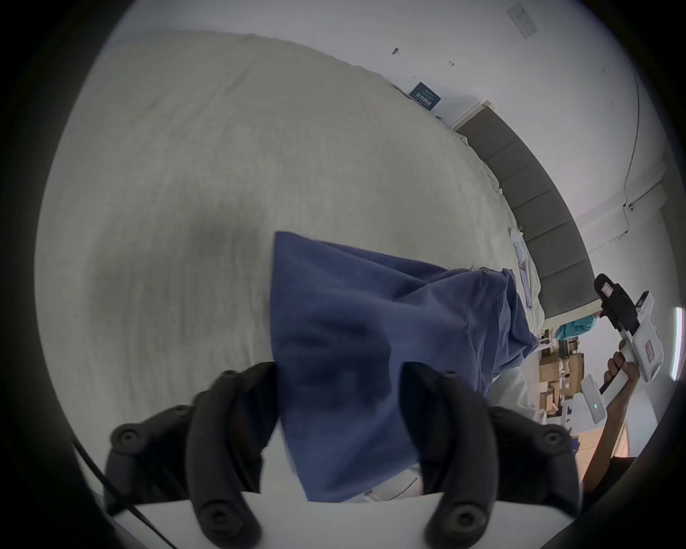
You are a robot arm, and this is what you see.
**is the surface at 405,206 behind the surface at 228,161 depth-wise**
yes

**between the surface at 342,191 and the surface at 277,319 which is further from camera**
the surface at 342,191

**Could you estimate how far the surface at 473,405 is from the camera?**
around 5.6 cm

**Distance from camera to the surface at 465,185: does it exceed 80 cm?**
no

**For the log: distance between the surface at 473,405 and the surface at 277,319?**
around 11.4 cm

